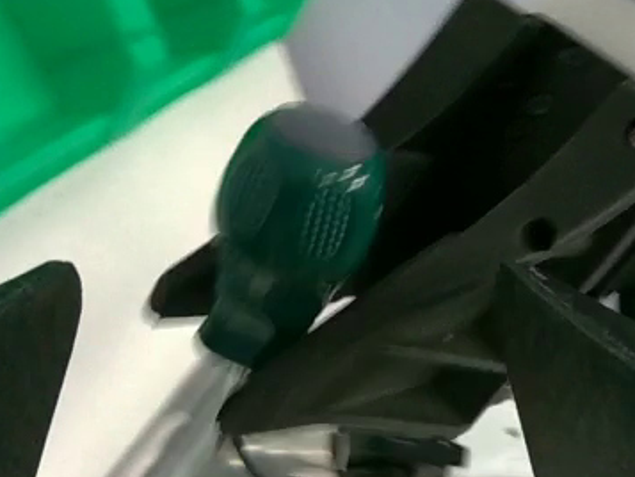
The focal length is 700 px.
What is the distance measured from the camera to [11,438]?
0.119 m

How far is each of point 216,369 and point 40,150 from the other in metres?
0.235

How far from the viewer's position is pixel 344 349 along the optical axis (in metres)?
0.160

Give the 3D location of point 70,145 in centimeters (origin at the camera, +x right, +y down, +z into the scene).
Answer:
(-13.2, -5.0, 36.7)

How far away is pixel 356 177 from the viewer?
5.57 inches

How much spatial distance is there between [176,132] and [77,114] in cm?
11.9

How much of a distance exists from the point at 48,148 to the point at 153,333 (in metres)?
0.163

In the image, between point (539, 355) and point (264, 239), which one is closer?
point (539, 355)

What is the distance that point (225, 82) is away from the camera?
57.0 cm

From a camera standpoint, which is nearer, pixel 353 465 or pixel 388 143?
pixel 388 143

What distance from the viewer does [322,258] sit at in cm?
14.5

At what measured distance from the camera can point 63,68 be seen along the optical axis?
1.282ft

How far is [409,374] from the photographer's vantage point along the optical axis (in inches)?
6.84

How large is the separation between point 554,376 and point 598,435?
0.059 ft

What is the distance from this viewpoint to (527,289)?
5.09 inches

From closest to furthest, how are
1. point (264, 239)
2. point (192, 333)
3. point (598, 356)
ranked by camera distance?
point (598, 356)
point (264, 239)
point (192, 333)

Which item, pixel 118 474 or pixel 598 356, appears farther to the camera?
pixel 118 474

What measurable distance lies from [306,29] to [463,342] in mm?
557

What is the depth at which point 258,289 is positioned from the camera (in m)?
0.150

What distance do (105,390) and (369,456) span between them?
0.173 meters

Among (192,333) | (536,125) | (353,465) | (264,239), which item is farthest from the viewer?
(192,333)

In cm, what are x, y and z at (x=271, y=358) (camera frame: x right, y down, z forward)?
(-1.1, 2.7, 16.0)

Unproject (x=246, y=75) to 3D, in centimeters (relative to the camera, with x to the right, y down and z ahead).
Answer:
(-6.2, -14.2, 59.8)
